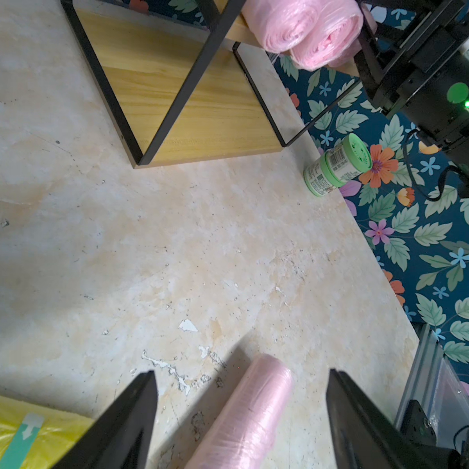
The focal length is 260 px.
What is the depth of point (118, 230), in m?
0.26
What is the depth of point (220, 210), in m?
0.35
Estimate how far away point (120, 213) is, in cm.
26.9
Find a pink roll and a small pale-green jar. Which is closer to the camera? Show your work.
Pink roll: pixel (249, 414), depth ≈ 23.2 cm
Small pale-green jar: pixel (337, 164), depth ≈ 46.2 cm
Depths: 23.2 < 46.2
Closer: pink roll
